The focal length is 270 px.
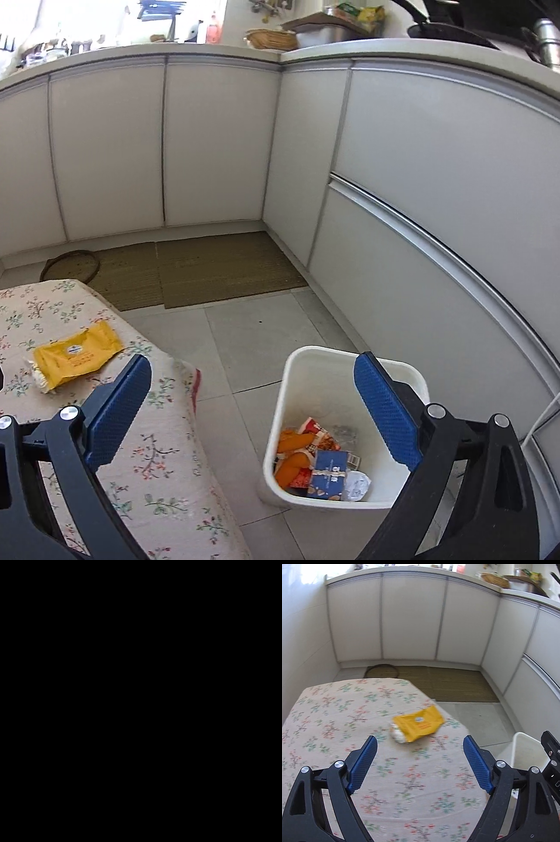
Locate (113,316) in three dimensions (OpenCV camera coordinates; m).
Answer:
(-0.264, 0.058, 0.360)

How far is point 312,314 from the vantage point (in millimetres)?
825

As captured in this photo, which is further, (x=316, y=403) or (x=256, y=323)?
(x=256, y=323)

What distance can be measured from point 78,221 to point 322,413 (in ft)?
3.230

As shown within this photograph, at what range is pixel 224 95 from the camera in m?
0.727

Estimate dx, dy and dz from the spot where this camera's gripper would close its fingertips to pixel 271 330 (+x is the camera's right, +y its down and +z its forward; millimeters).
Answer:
(-13, 103, 615)

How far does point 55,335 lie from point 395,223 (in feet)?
2.116

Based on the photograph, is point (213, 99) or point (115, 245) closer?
point (213, 99)

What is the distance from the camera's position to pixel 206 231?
3.459ft

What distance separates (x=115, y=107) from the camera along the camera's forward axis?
588mm

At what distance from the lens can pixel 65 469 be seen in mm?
35

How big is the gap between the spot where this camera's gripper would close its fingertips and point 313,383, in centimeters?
31.4

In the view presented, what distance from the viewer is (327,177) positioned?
26.54 inches

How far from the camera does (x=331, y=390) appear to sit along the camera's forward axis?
1.370 ft

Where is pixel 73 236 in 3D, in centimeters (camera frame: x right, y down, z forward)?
(-77.1, -17.4, 76.9)

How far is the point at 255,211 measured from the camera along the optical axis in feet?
3.522

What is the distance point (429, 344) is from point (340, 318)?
336 mm

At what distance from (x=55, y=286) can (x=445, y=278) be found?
712 millimetres

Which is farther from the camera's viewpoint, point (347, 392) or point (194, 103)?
point (194, 103)

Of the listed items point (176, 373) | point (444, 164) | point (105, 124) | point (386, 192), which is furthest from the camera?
point (105, 124)

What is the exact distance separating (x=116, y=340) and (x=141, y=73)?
2.619 feet

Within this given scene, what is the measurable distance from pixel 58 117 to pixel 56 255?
1.822ft

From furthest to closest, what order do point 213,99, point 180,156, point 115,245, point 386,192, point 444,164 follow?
point 115,245
point 180,156
point 213,99
point 386,192
point 444,164

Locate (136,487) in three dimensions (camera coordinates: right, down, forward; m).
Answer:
(-0.138, 0.211, 0.176)

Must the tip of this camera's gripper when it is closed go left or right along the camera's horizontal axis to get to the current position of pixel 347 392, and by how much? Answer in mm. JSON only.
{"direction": "right", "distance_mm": 130}

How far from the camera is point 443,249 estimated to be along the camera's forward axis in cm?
39.9

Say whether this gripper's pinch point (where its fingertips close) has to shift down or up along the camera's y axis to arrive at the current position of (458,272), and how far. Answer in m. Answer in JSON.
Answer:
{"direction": "up", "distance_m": 0.053}
